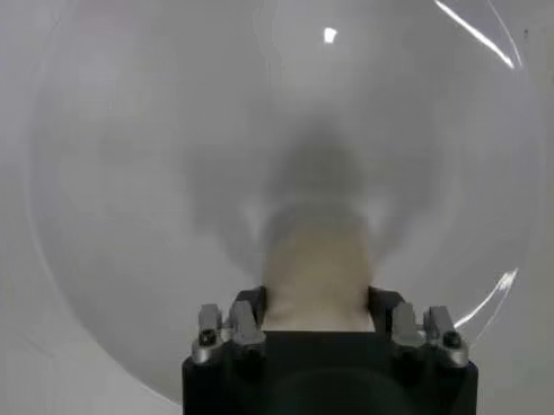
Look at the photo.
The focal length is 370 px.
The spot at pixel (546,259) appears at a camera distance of 26 centimeters.
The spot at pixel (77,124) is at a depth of 23 centimeters.
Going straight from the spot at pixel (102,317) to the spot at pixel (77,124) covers 12 centimeters.
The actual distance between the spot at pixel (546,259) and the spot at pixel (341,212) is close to 16 centimeters.
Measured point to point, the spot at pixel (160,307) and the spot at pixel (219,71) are 15 centimeters apart.
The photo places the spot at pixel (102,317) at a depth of 23 centimeters.
